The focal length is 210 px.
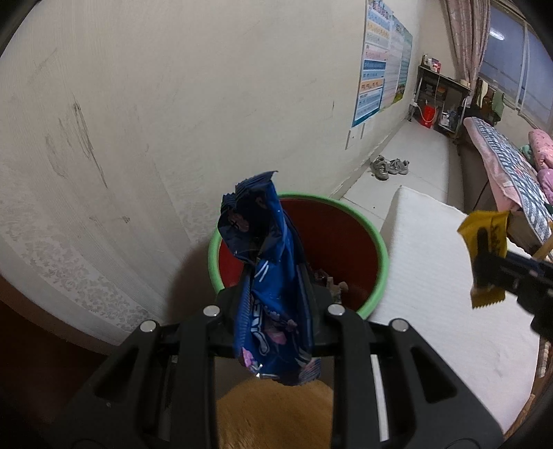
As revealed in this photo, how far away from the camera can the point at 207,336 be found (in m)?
0.065

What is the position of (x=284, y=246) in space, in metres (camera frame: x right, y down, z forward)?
(0.005, 0.015, 0.109)

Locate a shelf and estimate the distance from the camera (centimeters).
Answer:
[439, 100], 171.2 centimeters

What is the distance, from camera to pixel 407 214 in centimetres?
36.1

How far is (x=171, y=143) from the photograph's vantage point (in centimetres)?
26.5

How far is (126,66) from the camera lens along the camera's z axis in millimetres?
150

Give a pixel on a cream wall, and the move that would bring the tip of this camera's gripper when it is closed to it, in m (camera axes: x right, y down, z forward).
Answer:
(138, 121), offset (-0.172, -0.156, 0.076)

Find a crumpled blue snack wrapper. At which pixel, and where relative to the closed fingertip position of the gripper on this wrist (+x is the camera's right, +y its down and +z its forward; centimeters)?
(270, 276), offset (-0.3, -0.5, -2.6)

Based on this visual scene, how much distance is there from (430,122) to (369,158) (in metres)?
1.670

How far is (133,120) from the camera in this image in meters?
0.200

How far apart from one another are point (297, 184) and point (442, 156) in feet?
5.791

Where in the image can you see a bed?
(512, 166)

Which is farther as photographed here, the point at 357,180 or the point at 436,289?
the point at 357,180

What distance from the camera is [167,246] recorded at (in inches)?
13.81

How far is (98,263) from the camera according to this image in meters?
0.239

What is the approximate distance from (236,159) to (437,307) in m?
0.432

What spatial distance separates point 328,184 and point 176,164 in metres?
0.666

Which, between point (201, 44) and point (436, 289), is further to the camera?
point (436, 289)

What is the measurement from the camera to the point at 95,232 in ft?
0.722

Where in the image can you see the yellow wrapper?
[472,229]

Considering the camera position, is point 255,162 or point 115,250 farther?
point 255,162

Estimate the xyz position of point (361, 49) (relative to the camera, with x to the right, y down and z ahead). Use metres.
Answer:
(0.292, -0.572, 0.507)
